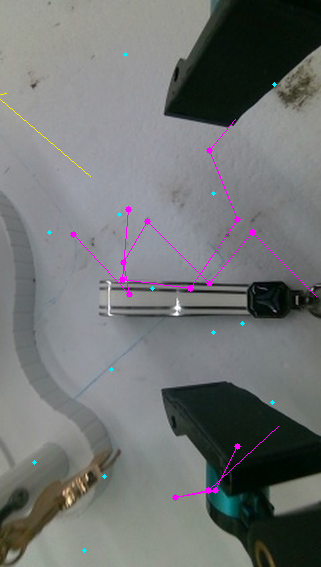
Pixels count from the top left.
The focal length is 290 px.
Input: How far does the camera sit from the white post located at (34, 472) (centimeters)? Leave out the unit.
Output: 13.7
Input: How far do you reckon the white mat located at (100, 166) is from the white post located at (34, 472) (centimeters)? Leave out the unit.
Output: 16.3
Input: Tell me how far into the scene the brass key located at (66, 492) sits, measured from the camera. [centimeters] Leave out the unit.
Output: 10.4
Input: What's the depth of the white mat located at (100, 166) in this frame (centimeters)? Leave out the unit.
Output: 16.8
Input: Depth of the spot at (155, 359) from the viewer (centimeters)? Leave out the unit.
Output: 15.3
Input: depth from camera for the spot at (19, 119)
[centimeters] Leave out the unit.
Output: 18.8
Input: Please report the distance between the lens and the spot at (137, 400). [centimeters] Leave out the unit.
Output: 15.6
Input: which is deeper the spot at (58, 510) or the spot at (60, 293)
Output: spot at (60, 293)
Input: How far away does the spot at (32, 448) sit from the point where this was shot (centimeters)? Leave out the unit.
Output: 16.1
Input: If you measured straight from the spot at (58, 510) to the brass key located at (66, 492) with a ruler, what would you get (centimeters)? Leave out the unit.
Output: 0.6
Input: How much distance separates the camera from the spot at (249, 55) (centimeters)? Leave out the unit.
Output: 7.2
